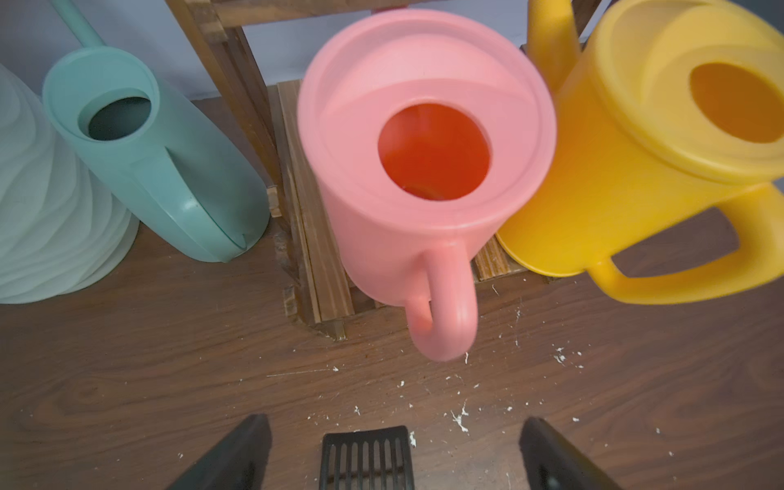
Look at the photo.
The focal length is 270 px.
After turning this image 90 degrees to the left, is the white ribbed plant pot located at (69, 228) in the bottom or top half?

bottom

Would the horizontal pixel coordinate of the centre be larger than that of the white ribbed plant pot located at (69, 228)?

yes

